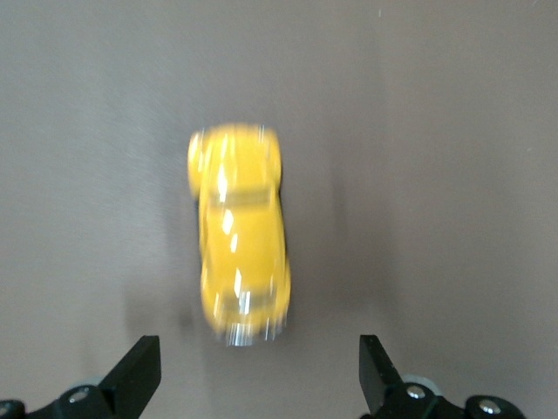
(1) Guess how far pixel <389, 194> is from the lens. (in meters)
Solution: 0.205 m
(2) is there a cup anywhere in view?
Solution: No, there's no cup in view.
(3) Which is closest to the camera between pixel <332, 358> and the car at pixel <240, 236>?
Solution: the car at pixel <240, 236>
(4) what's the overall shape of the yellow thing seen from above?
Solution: It's elongated with rounded ends.
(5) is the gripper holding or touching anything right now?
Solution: The gripper isn't holding anything; its two black fingers are apart with nothing between them.
(6) Estimate how far from the lens pixel <363, 252> is. (in meters)
Solution: 0.203 m
